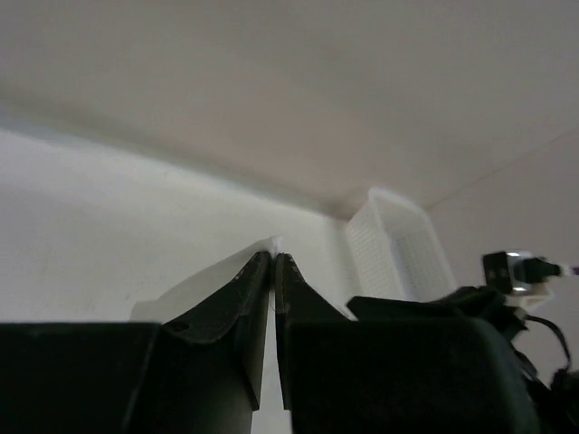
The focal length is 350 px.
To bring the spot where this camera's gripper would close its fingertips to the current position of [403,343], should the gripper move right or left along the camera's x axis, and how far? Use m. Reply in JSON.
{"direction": "right", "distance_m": 0.016}

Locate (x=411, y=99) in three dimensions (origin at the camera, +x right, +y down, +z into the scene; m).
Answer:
(0.196, -0.186, 0.535)

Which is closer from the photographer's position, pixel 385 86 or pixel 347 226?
pixel 385 86

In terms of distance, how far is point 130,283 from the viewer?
0.430 meters

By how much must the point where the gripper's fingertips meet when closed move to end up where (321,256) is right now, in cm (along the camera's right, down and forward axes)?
(8.1, 5.1, 54.8)

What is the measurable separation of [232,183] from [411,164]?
353 mm

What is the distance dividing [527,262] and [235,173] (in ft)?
1.504

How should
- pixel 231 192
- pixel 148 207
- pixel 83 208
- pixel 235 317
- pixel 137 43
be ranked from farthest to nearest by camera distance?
pixel 231 192 → pixel 148 207 → pixel 83 208 → pixel 137 43 → pixel 235 317

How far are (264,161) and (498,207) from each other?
528mm

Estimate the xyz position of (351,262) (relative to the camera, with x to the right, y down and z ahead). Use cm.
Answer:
(14.7, 8.7, 75.4)

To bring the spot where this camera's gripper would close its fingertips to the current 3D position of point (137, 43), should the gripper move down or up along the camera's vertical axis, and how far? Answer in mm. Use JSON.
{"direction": "up", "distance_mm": 214}

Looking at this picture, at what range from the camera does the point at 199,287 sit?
48.9 cm

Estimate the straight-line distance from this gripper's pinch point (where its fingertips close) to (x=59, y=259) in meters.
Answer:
0.344

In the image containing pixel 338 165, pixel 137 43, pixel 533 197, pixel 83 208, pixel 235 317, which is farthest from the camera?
pixel 533 197

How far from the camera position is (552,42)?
1.576 ft

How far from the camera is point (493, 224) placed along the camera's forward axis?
766 mm

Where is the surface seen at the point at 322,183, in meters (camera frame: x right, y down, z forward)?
(0.080, -0.077, 0.713)

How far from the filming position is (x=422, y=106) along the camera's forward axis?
55.2 cm

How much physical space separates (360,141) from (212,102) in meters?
0.265

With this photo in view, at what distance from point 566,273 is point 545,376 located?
50.8cm

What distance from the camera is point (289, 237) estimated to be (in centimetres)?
66.0

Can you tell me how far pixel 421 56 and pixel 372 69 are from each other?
0.215 ft

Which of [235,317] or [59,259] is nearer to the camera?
[235,317]

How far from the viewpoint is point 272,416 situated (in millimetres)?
471

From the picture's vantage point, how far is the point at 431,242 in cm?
84.9

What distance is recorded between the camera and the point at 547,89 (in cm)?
56.3
